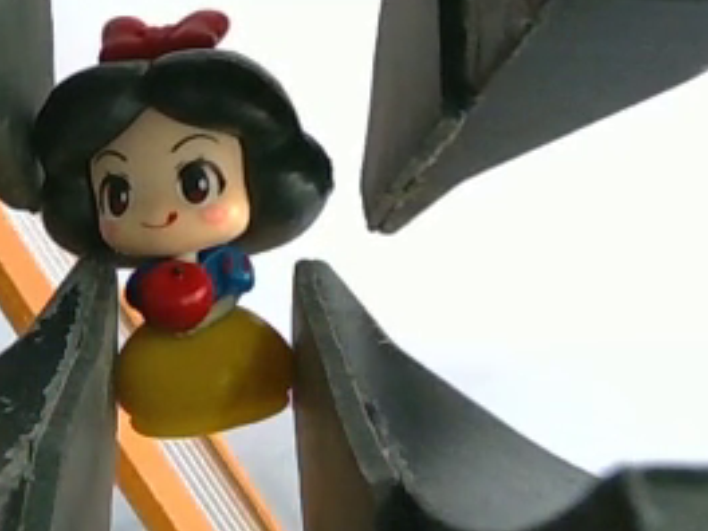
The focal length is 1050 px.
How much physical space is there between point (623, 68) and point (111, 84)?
0.067m

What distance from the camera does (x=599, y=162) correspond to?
79.0 centimetres

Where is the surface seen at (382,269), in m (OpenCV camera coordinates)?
(0.019, 0.001, 0.796)

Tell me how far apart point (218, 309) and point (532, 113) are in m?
0.051

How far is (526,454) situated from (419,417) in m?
0.011

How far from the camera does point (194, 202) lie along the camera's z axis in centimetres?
13.1

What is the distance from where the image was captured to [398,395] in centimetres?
9.4

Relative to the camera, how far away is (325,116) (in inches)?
29.32

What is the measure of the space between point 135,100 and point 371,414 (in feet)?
0.202

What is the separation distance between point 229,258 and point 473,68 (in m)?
0.048

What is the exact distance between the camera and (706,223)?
2.722ft

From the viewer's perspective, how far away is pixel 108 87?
0.433 ft

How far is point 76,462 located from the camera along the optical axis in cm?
8.7

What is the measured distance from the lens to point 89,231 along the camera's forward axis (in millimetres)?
135

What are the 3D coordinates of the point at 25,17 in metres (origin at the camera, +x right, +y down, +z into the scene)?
(-0.042, -0.031, 0.128)

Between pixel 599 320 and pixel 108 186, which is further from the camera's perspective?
pixel 599 320

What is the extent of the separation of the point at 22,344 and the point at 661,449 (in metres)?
0.866

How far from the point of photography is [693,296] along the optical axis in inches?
33.66

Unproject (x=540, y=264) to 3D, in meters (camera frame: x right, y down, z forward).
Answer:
(0.137, -0.003, 0.819)
